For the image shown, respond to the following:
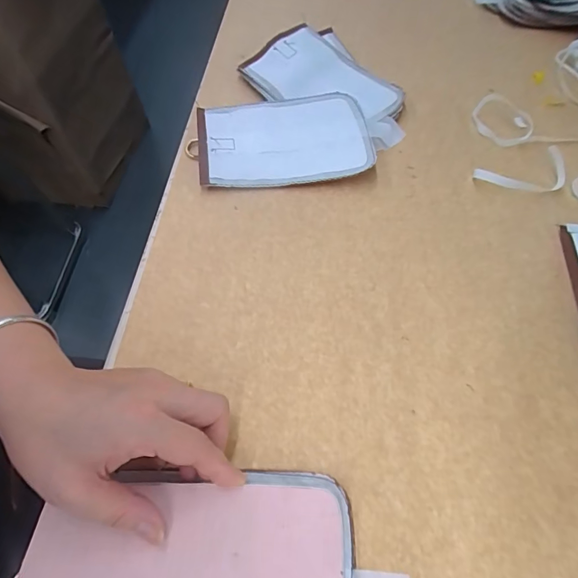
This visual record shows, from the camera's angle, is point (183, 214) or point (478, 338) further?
point (183, 214)

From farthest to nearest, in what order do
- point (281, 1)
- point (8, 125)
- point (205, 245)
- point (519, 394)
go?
point (8, 125) > point (281, 1) > point (205, 245) > point (519, 394)

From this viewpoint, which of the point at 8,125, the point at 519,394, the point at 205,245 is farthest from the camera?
the point at 8,125

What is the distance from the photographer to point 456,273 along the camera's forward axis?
1.132 ft

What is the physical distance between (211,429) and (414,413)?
0.481 feet

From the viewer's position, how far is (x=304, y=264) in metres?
0.351

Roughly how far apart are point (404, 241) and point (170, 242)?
0.220 metres

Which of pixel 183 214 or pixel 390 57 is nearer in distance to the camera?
pixel 183 214

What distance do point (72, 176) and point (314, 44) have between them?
992 millimetres

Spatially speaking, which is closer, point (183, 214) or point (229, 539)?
point (229, 539)

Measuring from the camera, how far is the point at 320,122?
0.427 m

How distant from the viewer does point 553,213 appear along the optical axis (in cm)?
37.6

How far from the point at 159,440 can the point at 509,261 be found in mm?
325

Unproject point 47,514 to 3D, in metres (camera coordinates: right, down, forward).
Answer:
(-0.141, 0.132, 0.238)

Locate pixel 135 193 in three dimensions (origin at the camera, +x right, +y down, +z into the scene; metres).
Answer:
(-0.545, -0.344, 1.384)

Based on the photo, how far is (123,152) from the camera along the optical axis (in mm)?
1362

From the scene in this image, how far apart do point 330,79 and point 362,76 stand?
0.043 metres

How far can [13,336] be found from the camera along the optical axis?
250 mm

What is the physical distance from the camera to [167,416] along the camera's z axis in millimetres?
232

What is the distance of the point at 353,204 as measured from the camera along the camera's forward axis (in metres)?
0.385

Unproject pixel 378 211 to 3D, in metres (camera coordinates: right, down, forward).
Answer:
(0.090, -0.078, 0.380)

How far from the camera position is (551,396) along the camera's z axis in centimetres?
29.0

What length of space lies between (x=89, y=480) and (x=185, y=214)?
0.777ft
